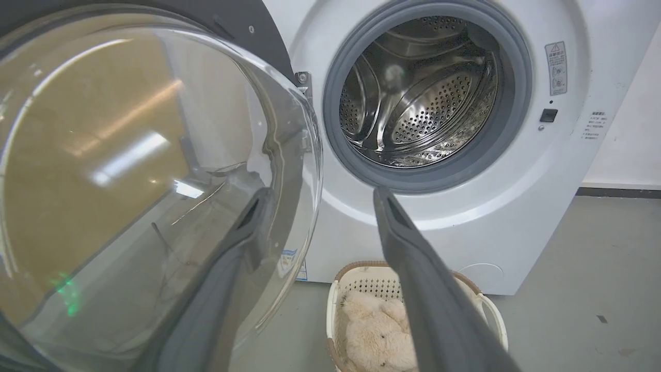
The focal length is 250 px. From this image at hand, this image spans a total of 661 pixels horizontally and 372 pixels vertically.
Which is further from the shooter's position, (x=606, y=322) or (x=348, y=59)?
(x=606, y=322)

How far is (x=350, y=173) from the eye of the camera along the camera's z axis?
0.52 meters

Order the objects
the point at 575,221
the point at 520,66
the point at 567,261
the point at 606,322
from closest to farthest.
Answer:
the point at 520,66
the point at 606,322
the point at 567,261
the point at 575,221

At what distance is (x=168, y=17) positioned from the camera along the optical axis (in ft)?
0.62

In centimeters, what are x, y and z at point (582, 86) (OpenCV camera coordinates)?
(39.4, -14.7, 37.5)

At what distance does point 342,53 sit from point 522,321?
734 millimetres

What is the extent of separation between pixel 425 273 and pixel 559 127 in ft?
1.73

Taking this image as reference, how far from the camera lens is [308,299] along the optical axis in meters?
0.67

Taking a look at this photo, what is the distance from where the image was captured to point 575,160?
0.43 meters

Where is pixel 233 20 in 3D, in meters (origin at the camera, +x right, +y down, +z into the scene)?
(-0.098, -0.162, 0.252)

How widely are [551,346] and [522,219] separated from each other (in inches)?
12.62

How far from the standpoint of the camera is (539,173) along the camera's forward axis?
17.84 inches

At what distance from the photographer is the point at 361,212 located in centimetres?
55.5

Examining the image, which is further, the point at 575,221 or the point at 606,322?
the point at 575,221

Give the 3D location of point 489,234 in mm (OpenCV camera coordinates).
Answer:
(338, 117, 531)

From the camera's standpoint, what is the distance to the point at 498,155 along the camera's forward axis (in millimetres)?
461

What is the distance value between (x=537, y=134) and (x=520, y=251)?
0.27m

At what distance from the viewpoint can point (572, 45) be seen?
0.35m

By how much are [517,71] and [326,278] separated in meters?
0.59

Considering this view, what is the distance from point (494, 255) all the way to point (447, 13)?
1.644 feet

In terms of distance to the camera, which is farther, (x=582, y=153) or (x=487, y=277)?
(x=487, y=277)

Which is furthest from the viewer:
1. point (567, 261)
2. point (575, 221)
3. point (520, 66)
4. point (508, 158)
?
point (575, 221)

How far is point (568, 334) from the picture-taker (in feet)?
1.85
